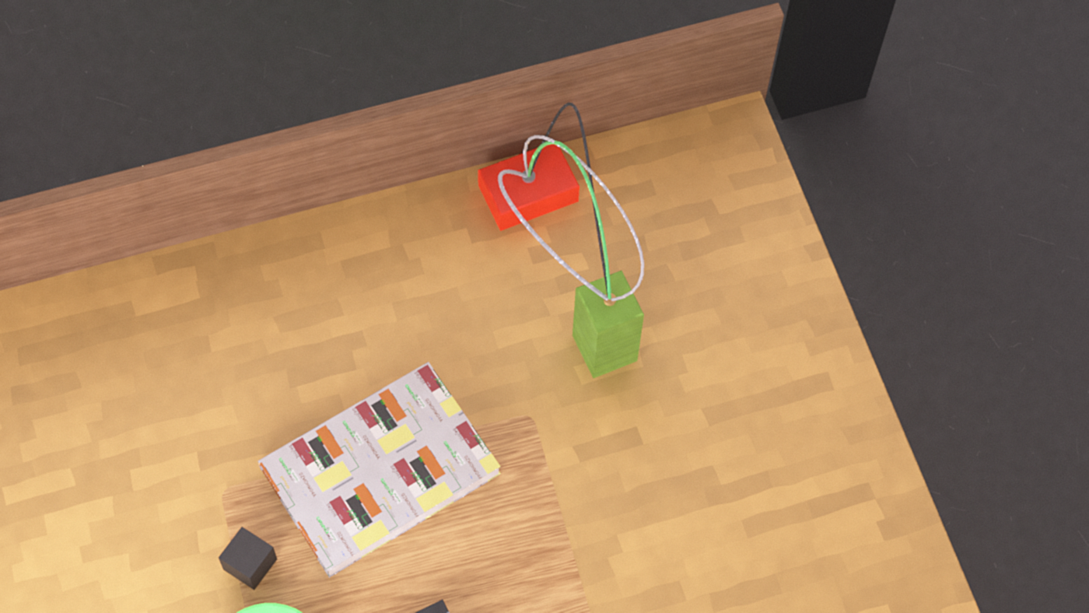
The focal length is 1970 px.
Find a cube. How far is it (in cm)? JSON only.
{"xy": [247, 558], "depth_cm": 230.3}
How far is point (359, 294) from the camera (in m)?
2.506
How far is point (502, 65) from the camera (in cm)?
371.9
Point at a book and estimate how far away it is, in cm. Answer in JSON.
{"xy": [379, 468], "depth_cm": 237.6}
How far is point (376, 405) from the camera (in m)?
2.412
